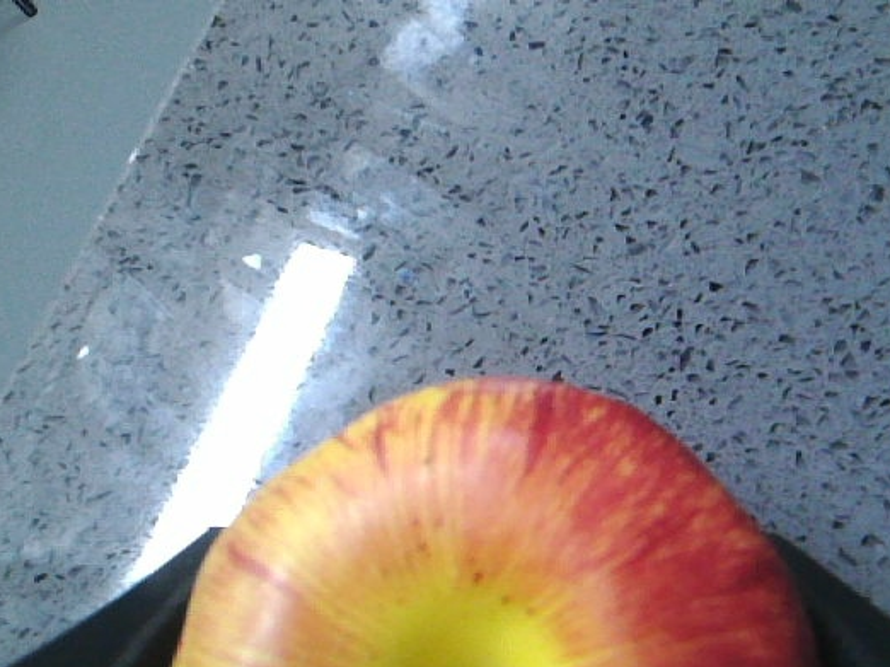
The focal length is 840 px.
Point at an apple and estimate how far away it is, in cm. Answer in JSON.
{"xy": [498, 604], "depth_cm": 8.2}
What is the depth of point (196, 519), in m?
0.150
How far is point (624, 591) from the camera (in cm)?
8.0
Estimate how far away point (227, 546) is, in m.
0.094
